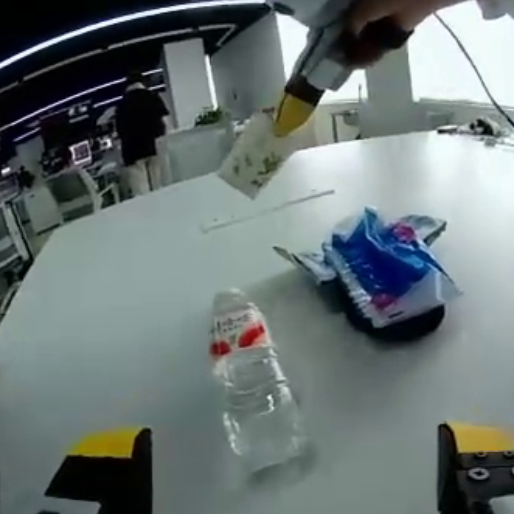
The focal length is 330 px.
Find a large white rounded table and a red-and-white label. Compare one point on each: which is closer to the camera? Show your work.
Large white rounded table: at (160, 305), depth ~ 39.6 cm
Red-and-white label: at (239, 333), depth ~ 23.9 cm
Compare the depths: 23.9 < 39.6
Closer: red-and-white label
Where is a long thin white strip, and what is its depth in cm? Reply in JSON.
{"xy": [258, 215], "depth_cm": 62.7}
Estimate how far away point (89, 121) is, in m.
2.63
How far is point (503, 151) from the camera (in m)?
1.00
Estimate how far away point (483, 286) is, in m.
0.33
